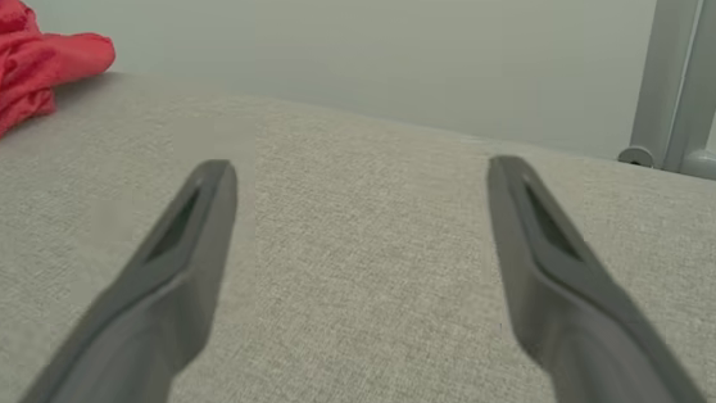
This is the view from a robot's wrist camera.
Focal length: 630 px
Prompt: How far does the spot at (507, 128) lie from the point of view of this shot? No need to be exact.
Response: 0.66 m.

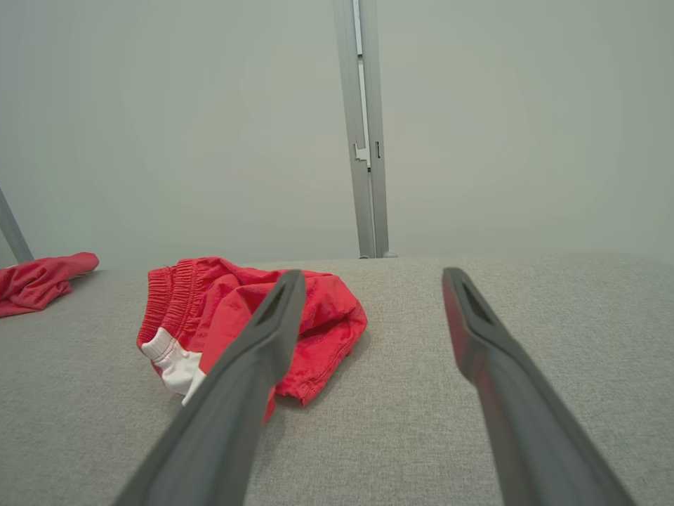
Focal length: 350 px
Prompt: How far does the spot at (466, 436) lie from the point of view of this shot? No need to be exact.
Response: 0.23 m.

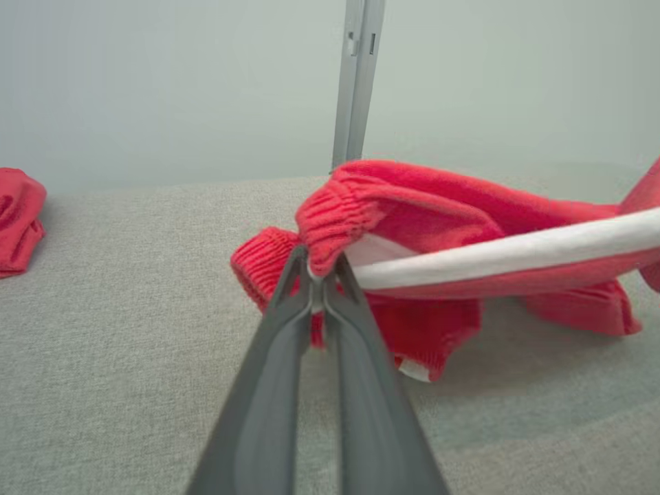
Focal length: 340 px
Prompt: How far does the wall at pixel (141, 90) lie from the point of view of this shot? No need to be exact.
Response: 0.50 m.

